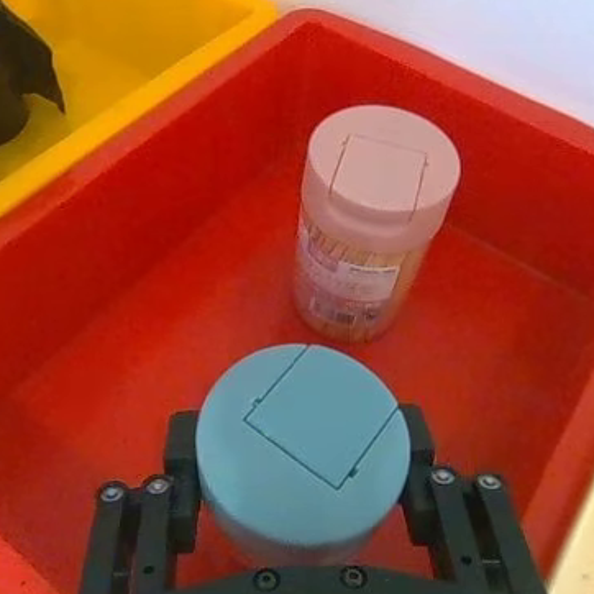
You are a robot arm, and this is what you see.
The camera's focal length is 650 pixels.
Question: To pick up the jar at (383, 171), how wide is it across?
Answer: 4.4 centimetres.

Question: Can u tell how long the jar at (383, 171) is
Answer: 8.9 centimetres.

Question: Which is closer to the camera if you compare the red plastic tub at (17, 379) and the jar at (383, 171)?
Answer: The jar.

